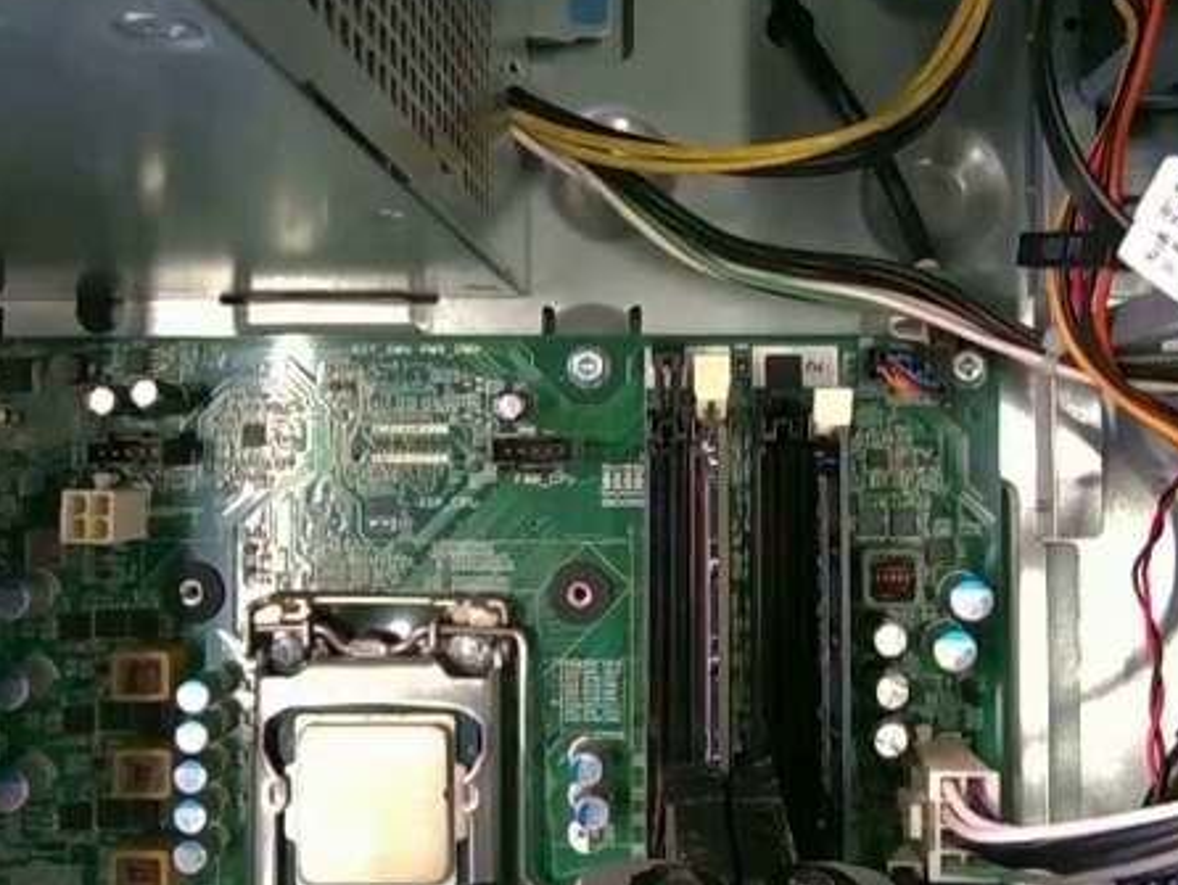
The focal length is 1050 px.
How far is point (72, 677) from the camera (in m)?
0.200
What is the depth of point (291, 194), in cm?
12.5
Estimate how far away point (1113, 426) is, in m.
0.204
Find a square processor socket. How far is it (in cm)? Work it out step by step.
Position in the image: (376, 780)
Edges: (289, 804), (455, 804)
Apparent size = 455 − 289 = 166 px
Physical size ≈ 3.1 cm
Depth = focal length × physical size / apparent size = 1050 × 3.1 / 166 = 19.6 cm
